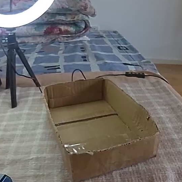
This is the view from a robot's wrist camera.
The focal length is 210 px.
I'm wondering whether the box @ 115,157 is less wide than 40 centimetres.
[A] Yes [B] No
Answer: A
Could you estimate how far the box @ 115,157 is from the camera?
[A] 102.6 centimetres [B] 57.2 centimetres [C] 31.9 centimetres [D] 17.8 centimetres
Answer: C
